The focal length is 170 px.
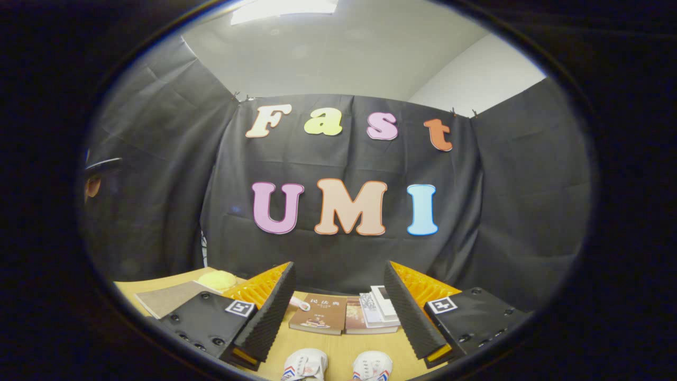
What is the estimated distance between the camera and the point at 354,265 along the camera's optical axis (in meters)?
0.83

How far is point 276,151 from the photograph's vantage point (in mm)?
965

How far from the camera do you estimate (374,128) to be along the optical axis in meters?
1.00

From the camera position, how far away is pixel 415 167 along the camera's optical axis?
932 mm

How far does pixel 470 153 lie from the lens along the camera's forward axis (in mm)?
893

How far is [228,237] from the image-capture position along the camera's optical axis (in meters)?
0.83

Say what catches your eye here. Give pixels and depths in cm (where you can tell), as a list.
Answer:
- table (333,346)
- brown book (320,313): 47.1 cm
- small white roll (300,304): 49.5 cm
- grey mat (166,299)

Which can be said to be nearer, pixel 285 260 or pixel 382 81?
pixel 285 260

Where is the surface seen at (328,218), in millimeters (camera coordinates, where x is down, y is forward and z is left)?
(123, 882, 72)

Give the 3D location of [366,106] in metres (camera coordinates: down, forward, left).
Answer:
(-0.723, 1.041, -0.166)

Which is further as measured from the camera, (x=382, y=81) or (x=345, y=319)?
(x=382, y=81)

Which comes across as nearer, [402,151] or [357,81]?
[402,151]

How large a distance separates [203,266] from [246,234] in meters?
0.47

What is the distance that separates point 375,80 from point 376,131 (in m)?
1.16

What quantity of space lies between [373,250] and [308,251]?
1.093 feet

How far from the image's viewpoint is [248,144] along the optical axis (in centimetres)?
96.7

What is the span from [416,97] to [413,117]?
1.10m

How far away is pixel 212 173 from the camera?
87.7 centimetres
